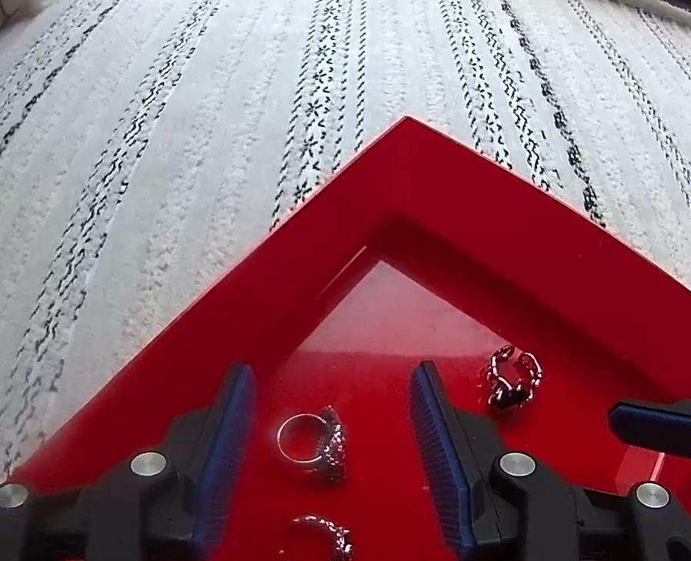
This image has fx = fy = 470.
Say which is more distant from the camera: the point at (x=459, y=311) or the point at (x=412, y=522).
the point at (x=459, y=311)
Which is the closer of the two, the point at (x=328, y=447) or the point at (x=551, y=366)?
the point at (x=328, y=447)
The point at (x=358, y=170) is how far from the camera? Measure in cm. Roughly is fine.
about 17 cm
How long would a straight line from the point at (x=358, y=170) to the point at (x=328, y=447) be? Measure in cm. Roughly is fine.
about 10 cm
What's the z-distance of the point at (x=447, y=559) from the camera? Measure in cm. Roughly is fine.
about 14 cm
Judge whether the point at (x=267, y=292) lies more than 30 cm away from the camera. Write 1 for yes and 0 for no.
0
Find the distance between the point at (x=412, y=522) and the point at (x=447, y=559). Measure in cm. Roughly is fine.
about 2 cm
